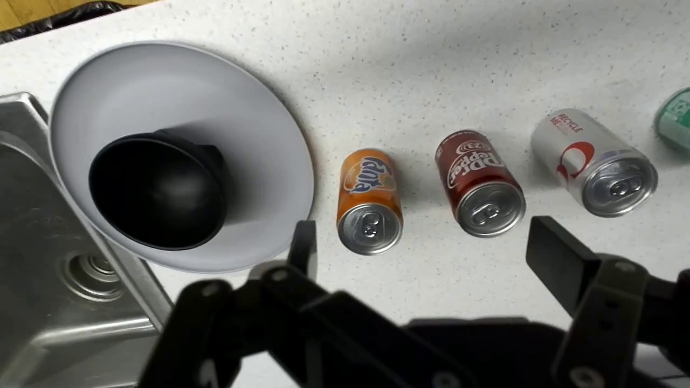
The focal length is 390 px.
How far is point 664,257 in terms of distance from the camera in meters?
0.462

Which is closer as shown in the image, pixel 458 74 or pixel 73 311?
pixel 458 74

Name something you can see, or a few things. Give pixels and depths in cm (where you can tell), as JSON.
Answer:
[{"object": "silver can", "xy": [590, 160], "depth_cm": 30.0}, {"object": "steel sink", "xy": [32, 270], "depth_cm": 67.5}, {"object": "green can", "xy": [678, 123]}, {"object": "black bowl", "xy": [157, 191], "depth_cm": 39.7}, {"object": "orange Fanta can", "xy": [369, 196], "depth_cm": 32.0}, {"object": "red Dr Pepper can", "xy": [476, 175], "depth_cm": 31.3}]

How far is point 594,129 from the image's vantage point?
32.6cm

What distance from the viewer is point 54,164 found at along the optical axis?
15.75 inches

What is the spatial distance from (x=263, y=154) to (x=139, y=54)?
140 millimetres

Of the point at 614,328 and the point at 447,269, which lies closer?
the point at 614,328

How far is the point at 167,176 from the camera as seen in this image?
39.4cm

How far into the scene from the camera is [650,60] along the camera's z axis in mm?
351

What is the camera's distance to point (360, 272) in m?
0.488

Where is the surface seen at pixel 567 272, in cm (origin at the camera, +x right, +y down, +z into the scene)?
(7.3, 2.8, 13.2)

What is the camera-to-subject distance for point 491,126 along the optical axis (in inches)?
15.21

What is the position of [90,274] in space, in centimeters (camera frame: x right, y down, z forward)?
(-46.4, 15.2, 70.7)

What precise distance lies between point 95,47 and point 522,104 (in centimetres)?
39.8

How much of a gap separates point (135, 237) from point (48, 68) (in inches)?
6.97

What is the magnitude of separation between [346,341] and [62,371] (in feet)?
2.745

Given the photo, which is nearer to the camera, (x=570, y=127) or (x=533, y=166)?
(x=570, y=127)

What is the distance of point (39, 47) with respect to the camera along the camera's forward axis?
0.359m
